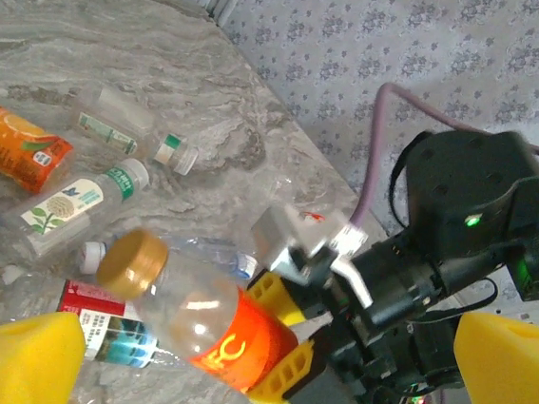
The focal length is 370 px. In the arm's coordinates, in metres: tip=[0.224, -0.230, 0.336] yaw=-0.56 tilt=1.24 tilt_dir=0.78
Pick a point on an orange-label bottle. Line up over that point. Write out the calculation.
Orange-label bottle: pixel (197, 312)
Spot straight below the gripper: below the image
Offset right in the image ≈ 0.028 m
Offset up in the image ≈ 0.057 m
Image right, in the arm's axes = (cos(yaw), sin(yaw)) = (cos(-0.56), sin(-0.56)) = (0.847, -0.531)
Image up, in the arm's axes = (-sin(yaw), cos(yaw)) = (0.531, 0.847)
Move = offset right * image right + offset up * image up = 0.028 * (0.847, -0.531) + 0.057 * (0.531, 0.847) = (0.054, 0.033) m
Target = tip + move = (0.224, -0.230) + (0.054, 0.033) = (0.278, -0.197) m
Length of the move = sqrt(0.054^2 + 0.033^2) = 0.063 m
Already lined up (within 0.02 m)? 0.063 >= 0.02, so no
